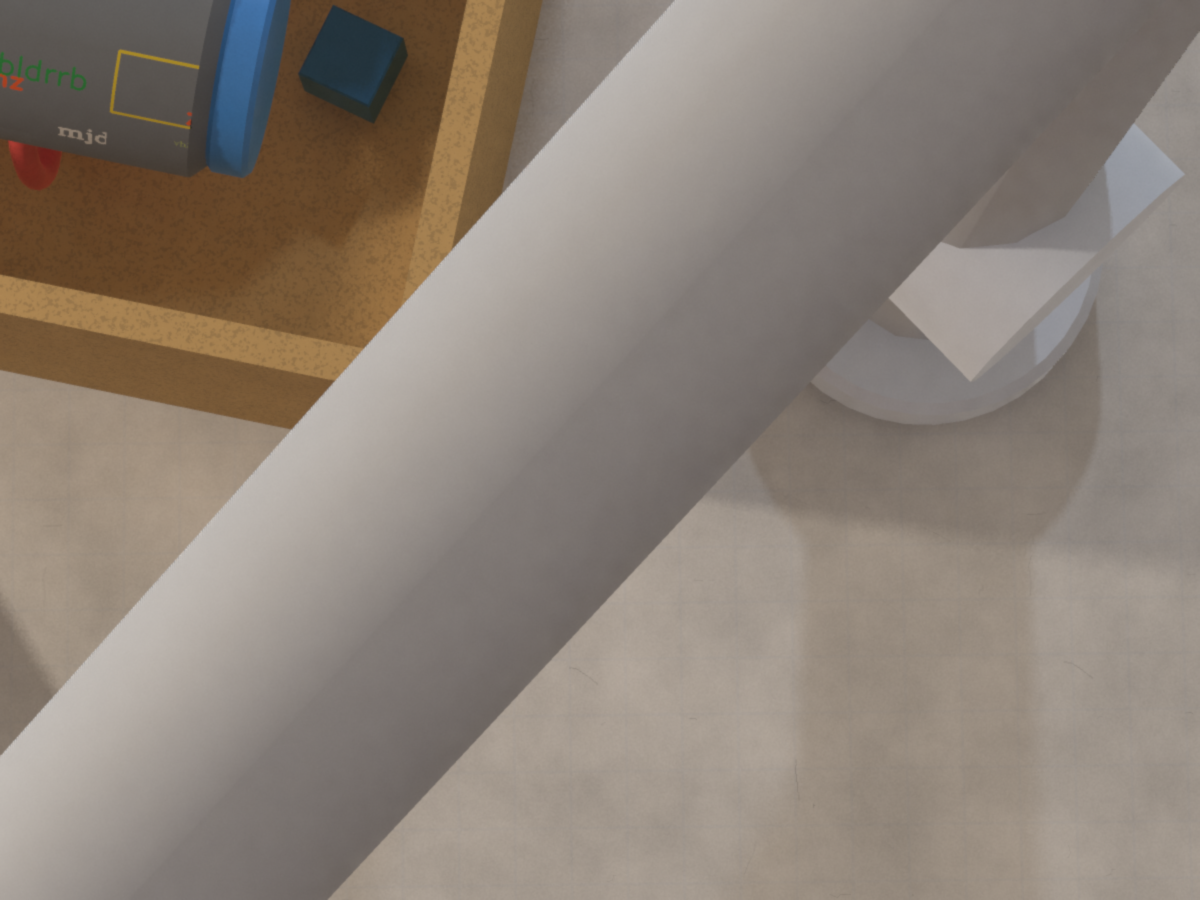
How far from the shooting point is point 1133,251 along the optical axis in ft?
4.488

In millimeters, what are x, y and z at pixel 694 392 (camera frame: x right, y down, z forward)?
(20, -12, 744)

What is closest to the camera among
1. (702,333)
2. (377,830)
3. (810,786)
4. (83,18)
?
(702,333)

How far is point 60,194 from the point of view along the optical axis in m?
1.370

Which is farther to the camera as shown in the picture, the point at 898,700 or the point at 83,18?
the point at 898,700

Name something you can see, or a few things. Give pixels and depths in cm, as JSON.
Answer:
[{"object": "cube", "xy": [353, 64], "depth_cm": 134.5}]

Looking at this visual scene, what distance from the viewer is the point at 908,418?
4.398 ft

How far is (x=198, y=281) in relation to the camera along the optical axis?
1.366m

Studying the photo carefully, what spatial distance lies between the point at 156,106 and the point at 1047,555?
394 millimetres

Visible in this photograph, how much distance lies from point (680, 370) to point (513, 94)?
60.3cm

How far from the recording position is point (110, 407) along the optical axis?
4.471 feet

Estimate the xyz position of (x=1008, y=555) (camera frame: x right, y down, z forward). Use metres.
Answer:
(0.156, 0.040, 1.353)

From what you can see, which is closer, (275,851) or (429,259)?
(275,851)

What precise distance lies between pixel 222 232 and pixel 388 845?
245 mm

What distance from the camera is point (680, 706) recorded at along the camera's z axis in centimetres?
134.7

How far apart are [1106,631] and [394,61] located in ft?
1.143

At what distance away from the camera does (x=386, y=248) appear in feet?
4.485

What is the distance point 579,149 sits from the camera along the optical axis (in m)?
0.750
